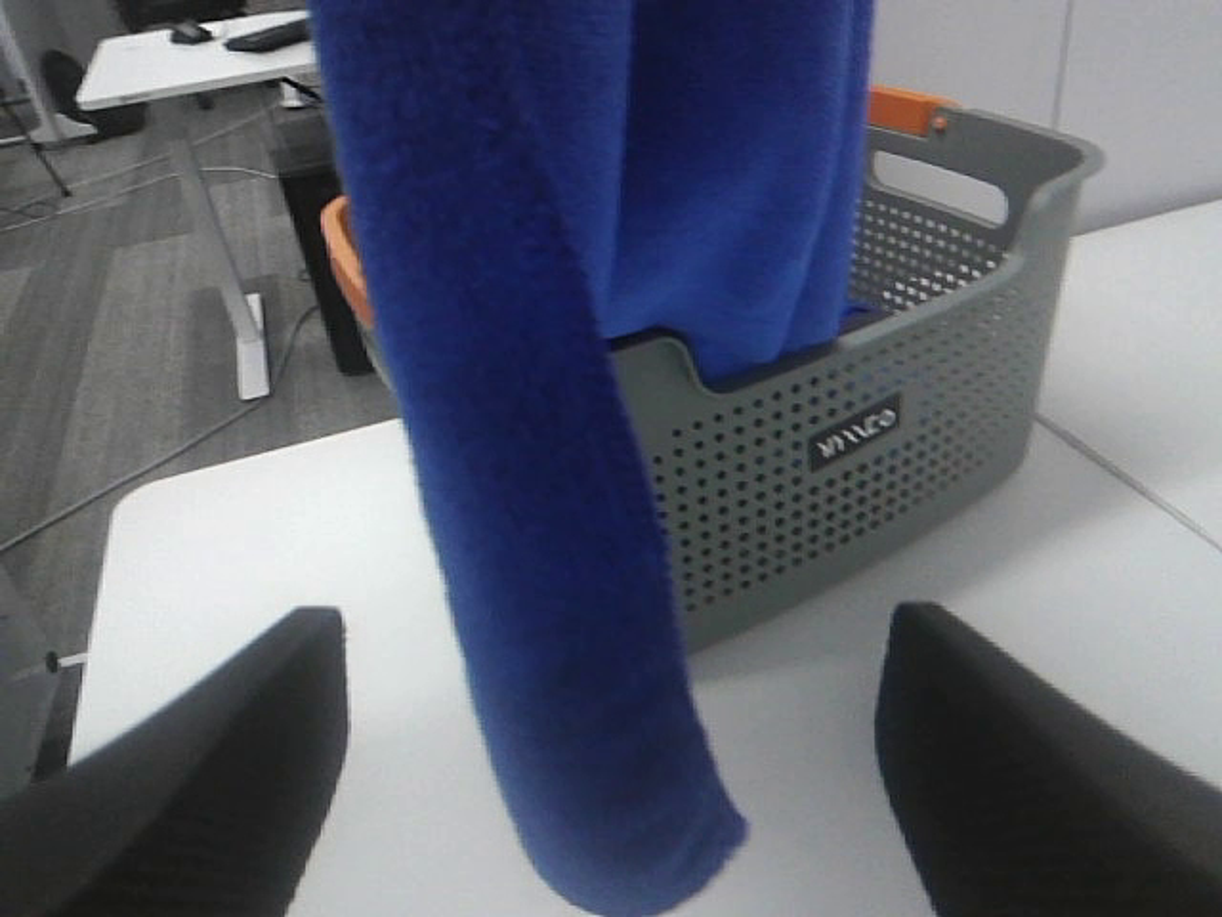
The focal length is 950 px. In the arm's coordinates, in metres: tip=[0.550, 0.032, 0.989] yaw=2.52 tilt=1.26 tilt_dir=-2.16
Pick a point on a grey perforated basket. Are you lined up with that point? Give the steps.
Grey perforated basket: at (799, 469)
Going straight down, the gripper lands at: (627, 818)
Gap right in the picture ≈ 0.079 m
Gap up in the picture ≈ 0.262 m
Picture right, in the arm's axes = (cos(yaw), sin(yaw)) = (cos(2.52), sin(2.52)) = (-0.813, 0.582)
Picture up, in the arm's axes = (-sin(yaw), cos(yaw)) = (-0.582, -0.813)
Move = gap right × picture right + gap up × picture up = 0.079 × (-0.813, 0.582) + 0.262 × (-0.582, -0.813) = (-0.217, -0.167) m
Target = tip + move = (0.550, 0.032) + (-0.217, -0.167) = (0.333, -0.135) m
Length of the move = √((-0.217)² + (-0.167)²) = 0.274 m
Lined up (within 0.02 m)? 0.274 ≥ 0.02, so no
